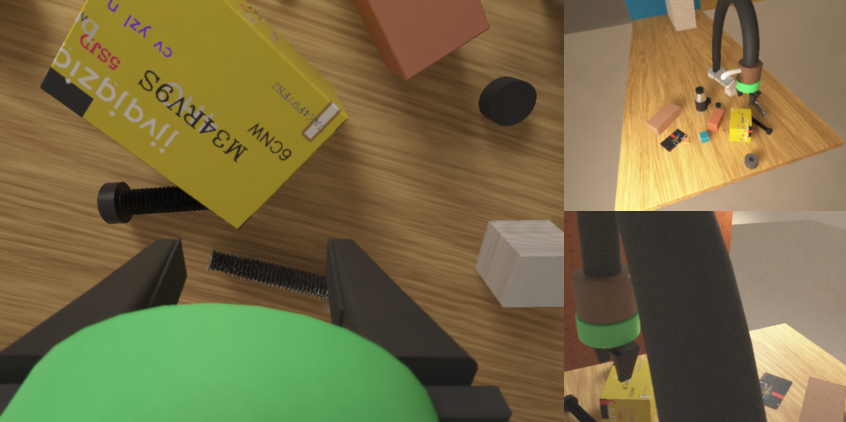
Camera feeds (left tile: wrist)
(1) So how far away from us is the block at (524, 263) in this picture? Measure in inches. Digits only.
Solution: 8.1
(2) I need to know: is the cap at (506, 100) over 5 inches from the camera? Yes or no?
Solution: Yes.
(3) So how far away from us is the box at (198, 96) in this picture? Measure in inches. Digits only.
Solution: 5.3
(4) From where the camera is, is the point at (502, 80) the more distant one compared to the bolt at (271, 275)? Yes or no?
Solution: No.
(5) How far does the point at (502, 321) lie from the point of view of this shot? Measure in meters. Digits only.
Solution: 0.279
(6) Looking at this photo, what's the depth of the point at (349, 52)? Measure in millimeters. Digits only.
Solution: 187
